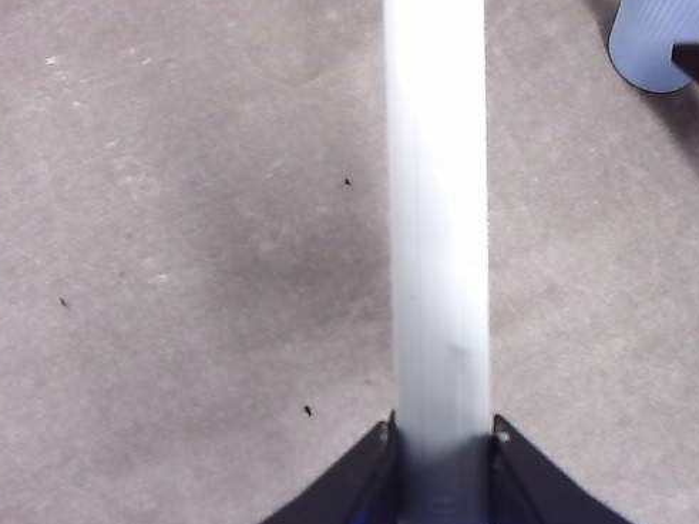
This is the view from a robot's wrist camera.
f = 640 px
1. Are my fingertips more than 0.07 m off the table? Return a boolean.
True
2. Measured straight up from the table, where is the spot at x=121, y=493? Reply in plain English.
The spot at x=121, y=493 is 0.000 m above the table.
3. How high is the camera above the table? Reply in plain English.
The lens's height over the table is 0.310 m.
